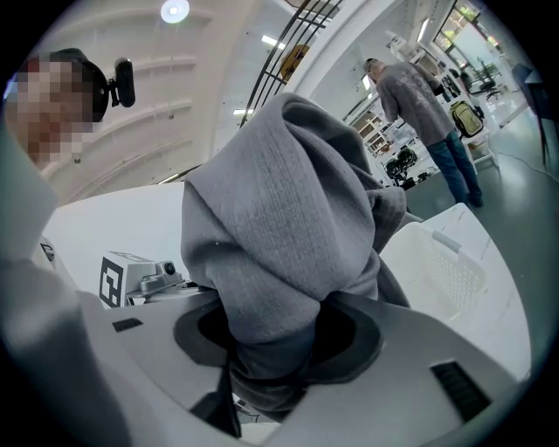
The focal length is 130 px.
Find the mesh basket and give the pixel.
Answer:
(454, 263)

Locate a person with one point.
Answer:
(424, 100)

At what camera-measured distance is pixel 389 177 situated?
190.5 centimetres

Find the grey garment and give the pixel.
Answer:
(279, 219)
